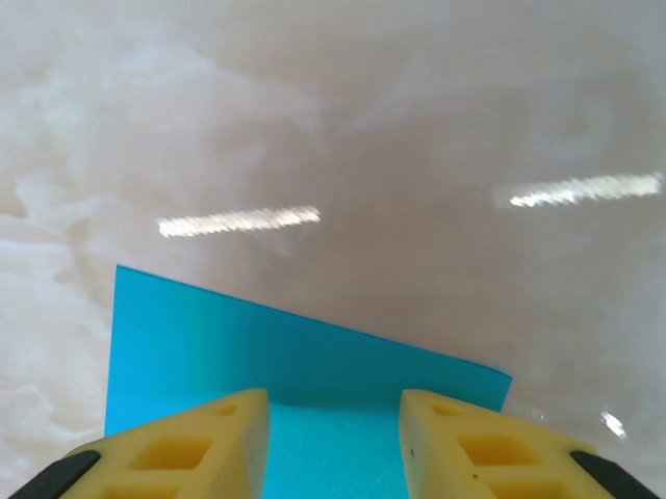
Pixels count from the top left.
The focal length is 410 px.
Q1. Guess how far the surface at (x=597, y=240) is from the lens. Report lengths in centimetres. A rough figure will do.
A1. About 8 cm from the camera.

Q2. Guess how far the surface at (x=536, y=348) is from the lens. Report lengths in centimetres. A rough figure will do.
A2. About 9 cm from the camera.

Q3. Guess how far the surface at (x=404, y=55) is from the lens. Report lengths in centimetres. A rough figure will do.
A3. About 8 cm from the camera.

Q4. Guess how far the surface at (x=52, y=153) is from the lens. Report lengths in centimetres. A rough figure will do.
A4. About 10 cm from the camera.

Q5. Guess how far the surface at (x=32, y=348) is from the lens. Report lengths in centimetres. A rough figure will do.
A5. About 11 cm from the camera.

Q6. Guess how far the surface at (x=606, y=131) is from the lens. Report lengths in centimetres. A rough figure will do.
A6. About 8 cm from the camera.

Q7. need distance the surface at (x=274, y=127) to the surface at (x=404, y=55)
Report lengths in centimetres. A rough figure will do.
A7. approx 3 cm

